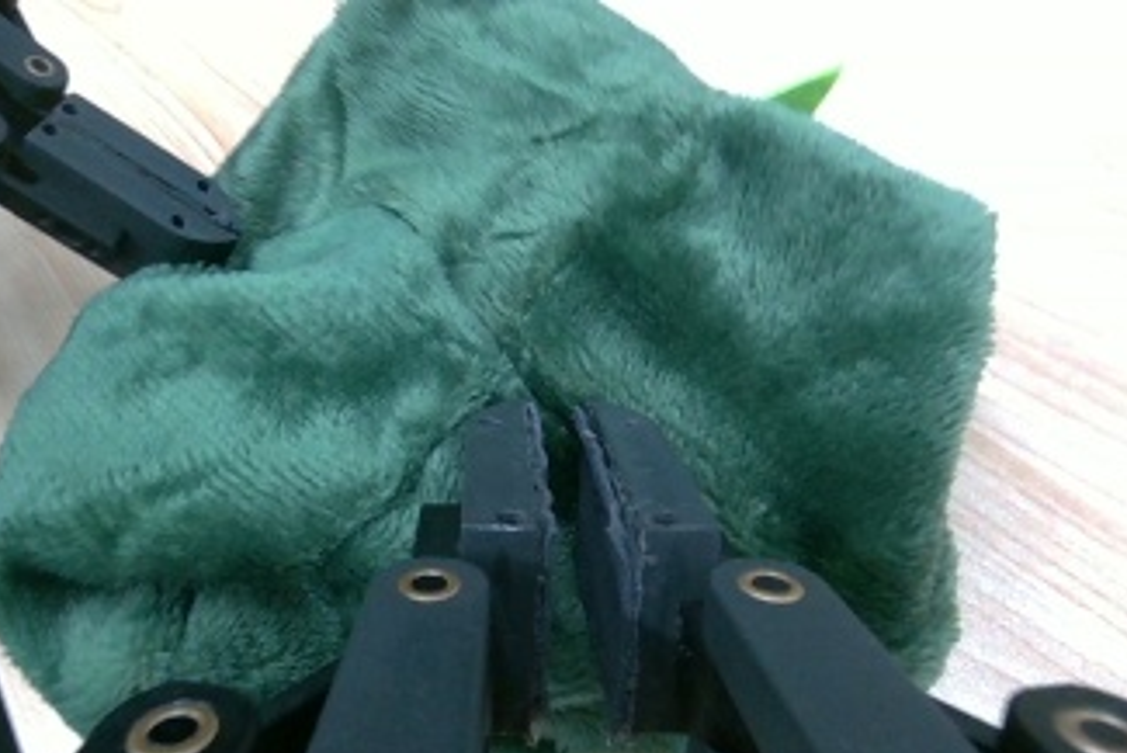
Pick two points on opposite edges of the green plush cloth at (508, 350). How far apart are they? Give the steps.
Actual size ≈ 13.0 cm
Endpoints: (46, 374), (988, 327)
Apparent size = √((988 − 46)² + (374 − 327)²) = 943 px
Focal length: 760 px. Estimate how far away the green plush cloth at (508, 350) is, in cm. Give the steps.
Depth = focal length × actual size / apparent size = 760 × 13.0 / 943 = 10.5 cm
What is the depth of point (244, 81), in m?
0.257
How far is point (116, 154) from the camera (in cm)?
14.7
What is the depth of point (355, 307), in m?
0.114
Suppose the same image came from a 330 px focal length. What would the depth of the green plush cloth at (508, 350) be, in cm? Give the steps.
Depth = focal length × actual size / apparent size = 330 × 13.0 / 943 = 4.5 cm
